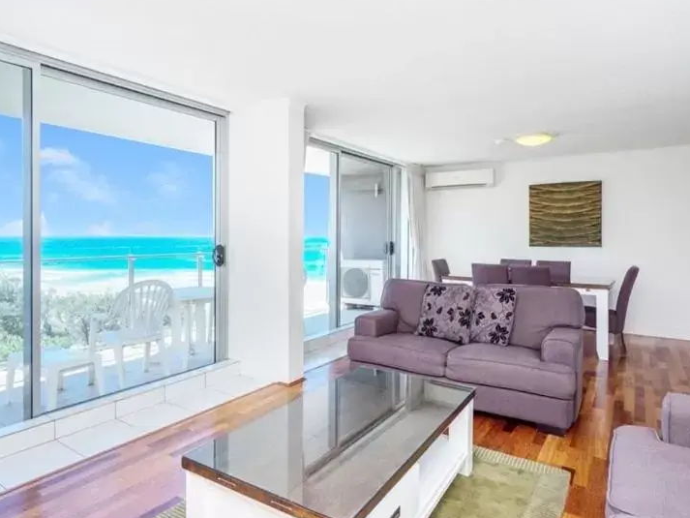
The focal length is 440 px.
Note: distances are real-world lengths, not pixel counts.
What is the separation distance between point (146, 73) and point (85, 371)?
2187 millimetres

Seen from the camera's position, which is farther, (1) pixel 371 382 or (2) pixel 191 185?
(2) pixel 191 185

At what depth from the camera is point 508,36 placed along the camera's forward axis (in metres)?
2.45

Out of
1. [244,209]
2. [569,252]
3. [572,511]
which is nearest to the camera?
[572,511]

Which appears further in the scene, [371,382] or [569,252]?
[569,252]

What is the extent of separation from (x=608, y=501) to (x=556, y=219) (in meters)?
5.41

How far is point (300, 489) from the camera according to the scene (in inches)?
56.8

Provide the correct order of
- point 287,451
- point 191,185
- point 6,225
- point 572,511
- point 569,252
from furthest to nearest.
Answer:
1. point 569,252
2. point 191,185
3. point 6,225
4. point 572,511
5. point 287,451

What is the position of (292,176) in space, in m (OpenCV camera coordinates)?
(-0.44, -0.67, 3.57)

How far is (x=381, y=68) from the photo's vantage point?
2.89 metres

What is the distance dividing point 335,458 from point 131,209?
366cm

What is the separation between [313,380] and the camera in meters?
3.86

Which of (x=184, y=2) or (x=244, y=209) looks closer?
(x=184, y=2)

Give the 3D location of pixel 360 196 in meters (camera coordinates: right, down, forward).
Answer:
(0.20, -0.90, 6.32)

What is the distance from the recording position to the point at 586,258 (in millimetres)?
6210

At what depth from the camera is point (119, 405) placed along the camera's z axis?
287cm

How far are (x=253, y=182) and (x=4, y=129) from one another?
5.78 ft

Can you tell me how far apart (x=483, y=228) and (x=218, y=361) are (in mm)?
4604

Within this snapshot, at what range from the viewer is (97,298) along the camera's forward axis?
10.8ft

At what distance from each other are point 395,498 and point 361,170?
5.04m

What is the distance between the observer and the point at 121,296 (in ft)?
11.2

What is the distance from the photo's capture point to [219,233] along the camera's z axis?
3.82m

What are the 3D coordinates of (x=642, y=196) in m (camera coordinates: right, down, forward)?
(3.66, -0.79, 5.85)
